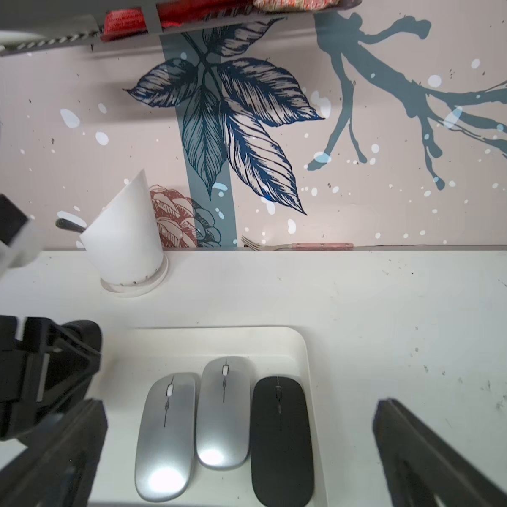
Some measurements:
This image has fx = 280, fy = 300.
Q1. Tell me the up/down offset of the grey mouse at pixel <163, 465> relative to the end effector's line of sight in the wrist image.
A1. 0.211 m down

Q2. how far should the hand go to the side and up or down to be in front of the black mouse at pixel <279, 419>
A2. 0.042 m to the right; 0.182 m down

Q3. Based on this wrist cam shot, is the grey mouse at pixel <163, 465> left of where the TCP is now?
A3. yep

